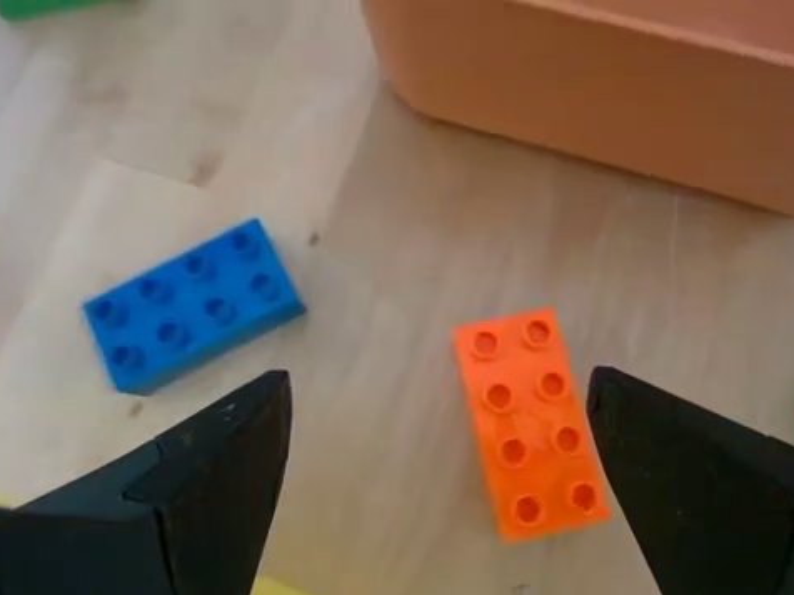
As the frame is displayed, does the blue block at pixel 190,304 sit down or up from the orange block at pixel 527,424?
up
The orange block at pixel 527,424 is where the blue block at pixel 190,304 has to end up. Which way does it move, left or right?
right
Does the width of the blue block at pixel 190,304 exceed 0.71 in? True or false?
true
